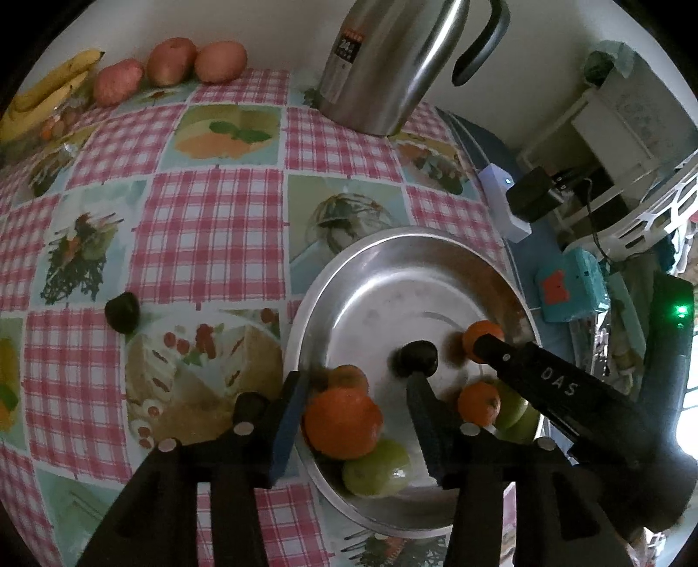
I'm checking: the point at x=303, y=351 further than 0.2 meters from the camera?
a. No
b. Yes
a. No
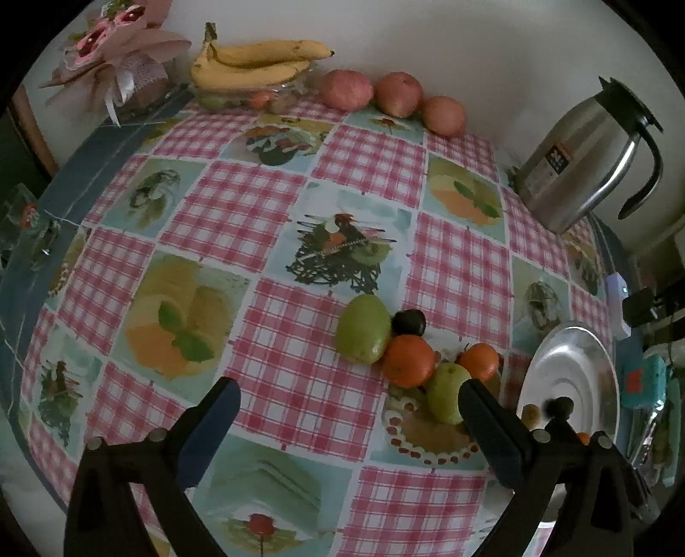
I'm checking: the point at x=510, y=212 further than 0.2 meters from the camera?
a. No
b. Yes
b. Yes
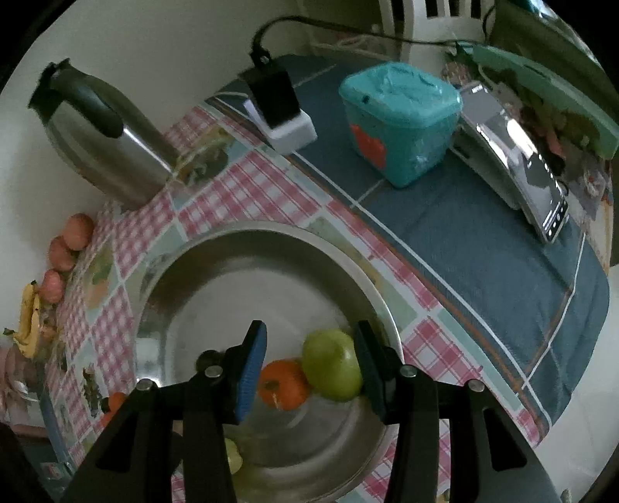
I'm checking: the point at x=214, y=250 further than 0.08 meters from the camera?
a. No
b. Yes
b. Yes
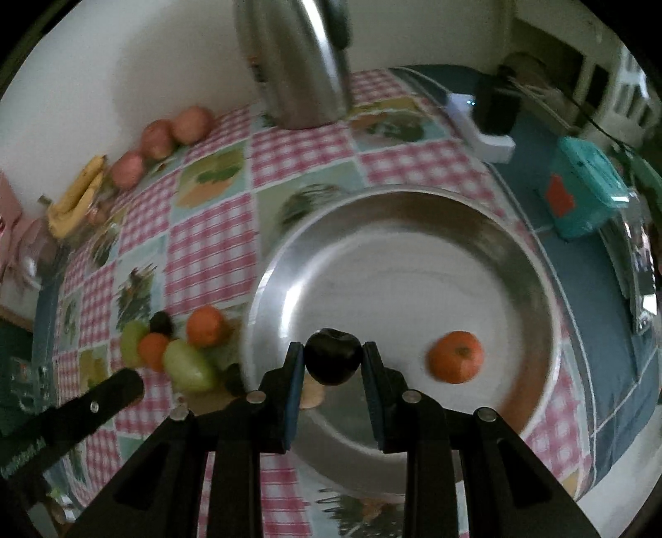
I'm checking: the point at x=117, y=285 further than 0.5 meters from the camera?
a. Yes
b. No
b. No
